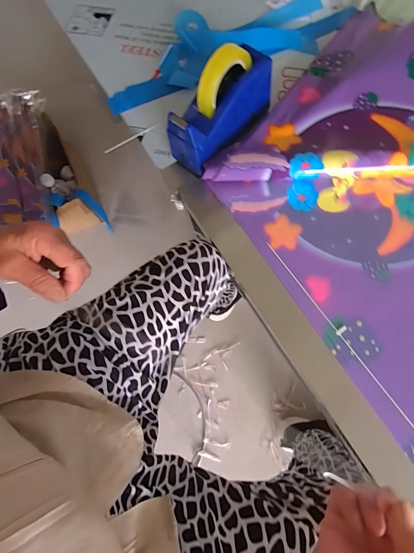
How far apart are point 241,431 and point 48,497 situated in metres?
0.680

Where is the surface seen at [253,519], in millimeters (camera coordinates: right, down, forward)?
(57, 286, 330)

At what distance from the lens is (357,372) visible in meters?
0.379

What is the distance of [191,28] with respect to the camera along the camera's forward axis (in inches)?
23.50

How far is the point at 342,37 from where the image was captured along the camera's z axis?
0.512 meters

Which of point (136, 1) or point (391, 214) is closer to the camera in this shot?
point (391, 214)

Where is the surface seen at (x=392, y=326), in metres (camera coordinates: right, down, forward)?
(0.279, 0.075, 0.390)

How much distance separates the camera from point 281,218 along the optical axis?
45.7 cm

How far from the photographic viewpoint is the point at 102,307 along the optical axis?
15.25 inches

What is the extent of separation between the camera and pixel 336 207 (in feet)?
1.466

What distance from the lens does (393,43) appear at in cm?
45.5

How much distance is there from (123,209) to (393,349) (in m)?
0.915

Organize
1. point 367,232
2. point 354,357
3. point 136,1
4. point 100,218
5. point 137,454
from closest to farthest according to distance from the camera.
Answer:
point 137,454, point 354,357, point 367,232, point 136,1, point 100,218

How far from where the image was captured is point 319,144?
0.436 metres

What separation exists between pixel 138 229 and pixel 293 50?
69.3 centimetres

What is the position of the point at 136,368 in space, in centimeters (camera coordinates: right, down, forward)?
(-9.0, 12.2, 38.3)

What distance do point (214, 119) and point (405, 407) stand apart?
508 millimetres

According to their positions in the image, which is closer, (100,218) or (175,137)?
(175,137)

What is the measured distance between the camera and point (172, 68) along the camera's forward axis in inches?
22.40

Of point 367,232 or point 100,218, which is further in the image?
point 100,218

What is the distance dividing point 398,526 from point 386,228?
0.387 m

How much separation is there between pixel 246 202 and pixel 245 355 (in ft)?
1.708

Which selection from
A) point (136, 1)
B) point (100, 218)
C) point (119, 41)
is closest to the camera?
point (119, 41)
